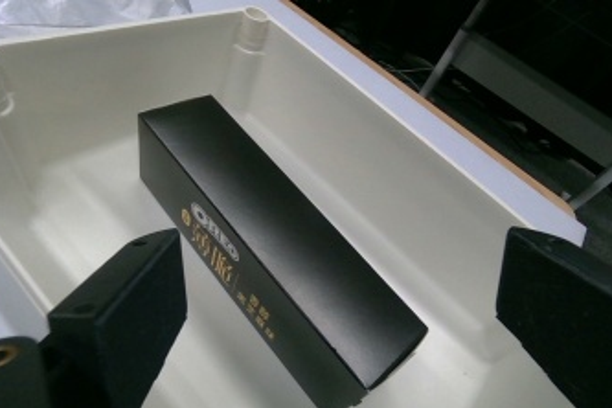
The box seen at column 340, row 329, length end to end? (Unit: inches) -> ~7.2 in
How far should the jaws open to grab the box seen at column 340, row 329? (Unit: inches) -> ~2.7 in
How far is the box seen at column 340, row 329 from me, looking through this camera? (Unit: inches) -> ~7.0 in
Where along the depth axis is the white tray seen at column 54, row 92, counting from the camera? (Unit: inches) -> ~8.4 in
